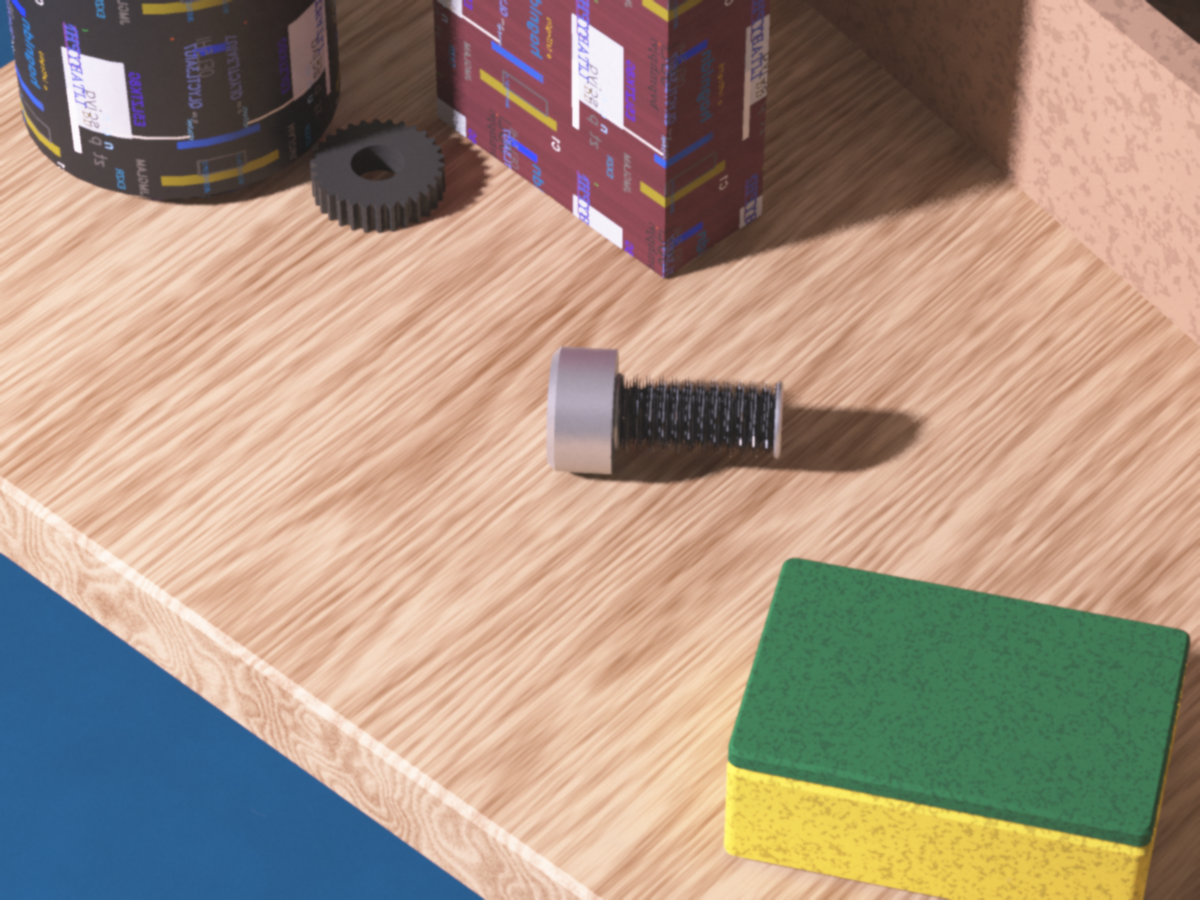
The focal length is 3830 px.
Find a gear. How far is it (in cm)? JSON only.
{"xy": [381, 196], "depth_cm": 100.9}
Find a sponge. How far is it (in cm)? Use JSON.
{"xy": [952, 739], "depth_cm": 84.2}
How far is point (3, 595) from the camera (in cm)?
215.0
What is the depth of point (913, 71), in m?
1.05
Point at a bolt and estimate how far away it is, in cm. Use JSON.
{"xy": [620, 412], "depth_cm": 93.7}
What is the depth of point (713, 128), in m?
0.98
